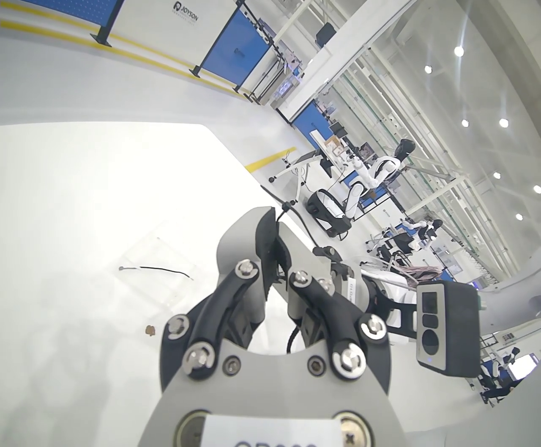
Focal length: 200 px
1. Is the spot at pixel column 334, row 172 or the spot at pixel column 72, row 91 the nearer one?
the spot at pixel column 72, row 91
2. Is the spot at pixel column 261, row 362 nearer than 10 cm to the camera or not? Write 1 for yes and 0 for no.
1
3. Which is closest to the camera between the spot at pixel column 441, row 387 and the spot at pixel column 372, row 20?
the spot at pixel column 441, row 387
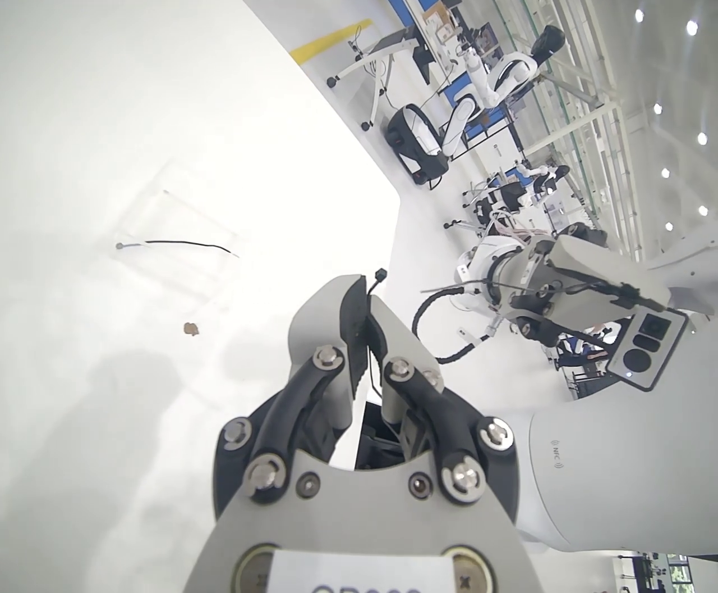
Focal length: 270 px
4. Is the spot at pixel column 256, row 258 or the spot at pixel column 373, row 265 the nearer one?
the spot at pixel column 256, row 258
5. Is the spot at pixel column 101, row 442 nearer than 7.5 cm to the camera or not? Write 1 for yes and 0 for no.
0
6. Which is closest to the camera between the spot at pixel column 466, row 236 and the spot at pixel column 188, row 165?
the spot at pixel column 188, row 165
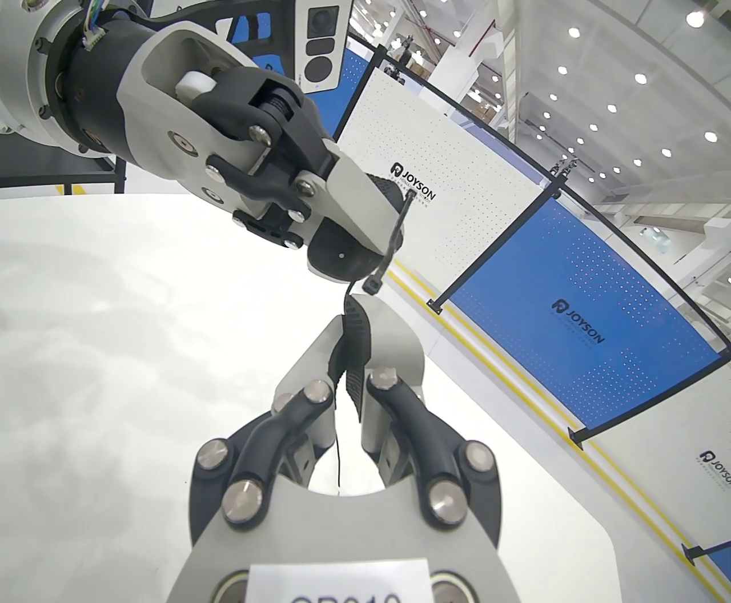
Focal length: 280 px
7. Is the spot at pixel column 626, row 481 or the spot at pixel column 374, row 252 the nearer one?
the spot at pixel column 374, row 252
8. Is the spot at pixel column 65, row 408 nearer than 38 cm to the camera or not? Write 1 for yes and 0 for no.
1
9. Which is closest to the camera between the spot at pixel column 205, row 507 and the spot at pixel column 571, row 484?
the spot at pixel column 205, row 507
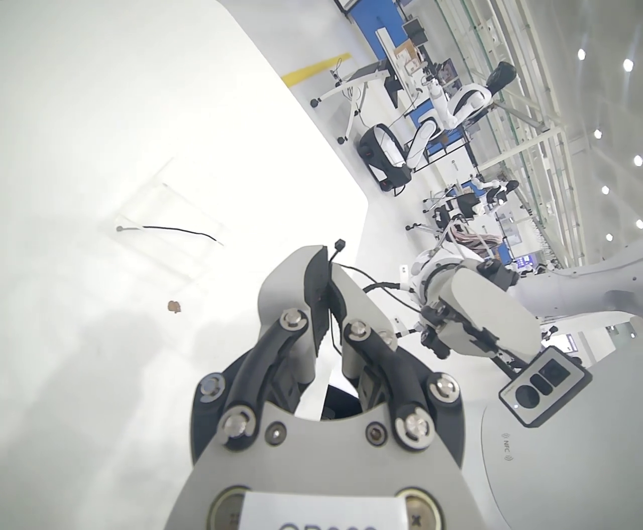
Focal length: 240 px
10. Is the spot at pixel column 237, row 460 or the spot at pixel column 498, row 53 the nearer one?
the spot at pixel column 237, row 460
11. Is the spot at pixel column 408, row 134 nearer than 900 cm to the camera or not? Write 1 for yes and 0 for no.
1
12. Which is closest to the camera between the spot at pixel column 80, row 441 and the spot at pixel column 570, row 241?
the spot at pixel column 80, row 441
